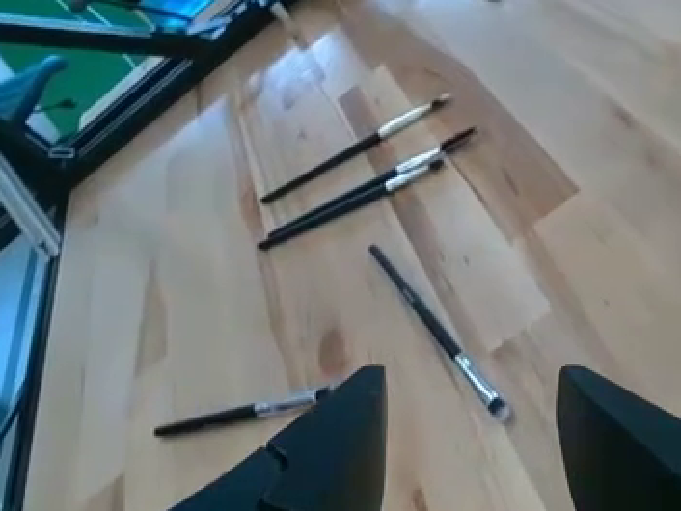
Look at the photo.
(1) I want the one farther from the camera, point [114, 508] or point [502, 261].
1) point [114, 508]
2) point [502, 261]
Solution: 1) point [114, 508]
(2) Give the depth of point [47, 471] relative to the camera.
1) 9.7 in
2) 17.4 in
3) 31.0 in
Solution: 2) 17.4 in
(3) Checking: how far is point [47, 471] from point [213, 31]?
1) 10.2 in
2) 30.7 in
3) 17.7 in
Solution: 3) 17.7 in
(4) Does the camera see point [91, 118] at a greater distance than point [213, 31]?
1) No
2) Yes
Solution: 2) Yes
